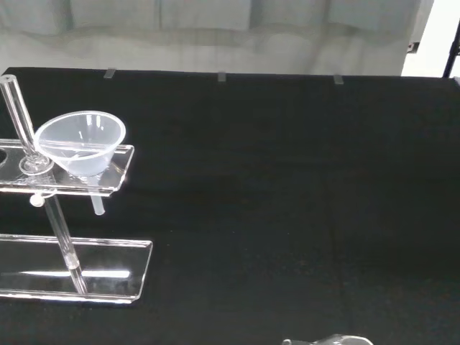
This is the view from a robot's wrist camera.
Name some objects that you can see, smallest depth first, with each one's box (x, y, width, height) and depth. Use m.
- clear plastic funnel: [34, 111, 92, 103]; 0.491 m
- clear acrylic funnel stand: [0, 75, 152, 228]; 0.598 m

